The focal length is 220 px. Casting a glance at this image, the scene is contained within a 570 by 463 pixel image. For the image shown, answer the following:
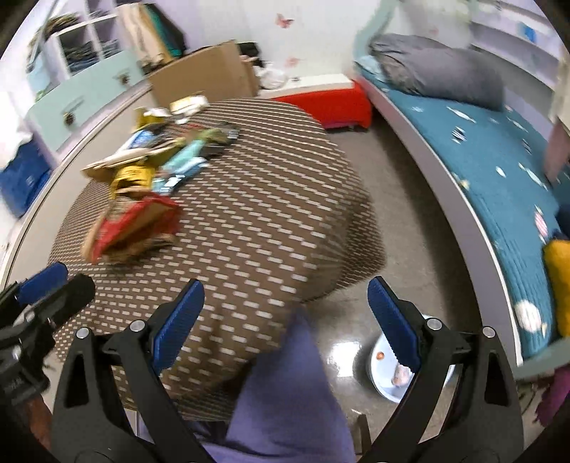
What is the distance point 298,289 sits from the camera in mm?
145

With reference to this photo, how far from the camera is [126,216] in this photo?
0.459 ft

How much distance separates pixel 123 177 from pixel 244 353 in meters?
0.231

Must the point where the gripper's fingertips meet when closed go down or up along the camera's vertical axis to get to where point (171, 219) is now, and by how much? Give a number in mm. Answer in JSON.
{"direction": "up", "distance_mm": 36}

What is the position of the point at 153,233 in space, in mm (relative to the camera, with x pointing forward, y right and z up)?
(173, -121, -12)

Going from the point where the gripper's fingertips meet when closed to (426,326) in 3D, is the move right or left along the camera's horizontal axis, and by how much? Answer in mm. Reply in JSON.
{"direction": "right", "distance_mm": 53}

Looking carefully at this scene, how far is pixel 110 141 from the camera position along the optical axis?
0.651 metres

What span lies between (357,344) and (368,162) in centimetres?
102.2

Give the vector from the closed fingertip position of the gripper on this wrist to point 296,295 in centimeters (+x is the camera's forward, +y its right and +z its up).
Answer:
(1.4, 0.5, -1.5)

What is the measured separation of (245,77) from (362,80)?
2.791ft

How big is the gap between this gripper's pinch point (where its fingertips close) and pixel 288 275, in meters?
0.021

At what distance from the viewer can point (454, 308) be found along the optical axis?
64.2cm

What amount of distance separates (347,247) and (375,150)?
4.029ft

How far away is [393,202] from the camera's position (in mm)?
1033

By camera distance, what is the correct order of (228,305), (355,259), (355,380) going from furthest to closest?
(355,380) > (355,259) > (228,305)

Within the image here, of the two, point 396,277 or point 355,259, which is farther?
point 396,277

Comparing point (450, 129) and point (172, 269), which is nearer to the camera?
point (172, 269)

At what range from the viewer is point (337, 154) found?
22.6 cm

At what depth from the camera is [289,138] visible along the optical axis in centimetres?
26.0

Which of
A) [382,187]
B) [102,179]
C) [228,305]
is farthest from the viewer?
[382,187]

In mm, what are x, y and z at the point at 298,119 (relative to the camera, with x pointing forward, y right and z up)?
(289, 16, 142)

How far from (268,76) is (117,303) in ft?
5.031

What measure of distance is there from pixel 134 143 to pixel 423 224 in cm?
113.0

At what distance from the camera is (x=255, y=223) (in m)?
0.185

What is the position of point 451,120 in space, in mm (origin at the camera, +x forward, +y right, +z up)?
(733, 765, 463)

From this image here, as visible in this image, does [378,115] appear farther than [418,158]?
Yes

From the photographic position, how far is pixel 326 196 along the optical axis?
0.189 metres
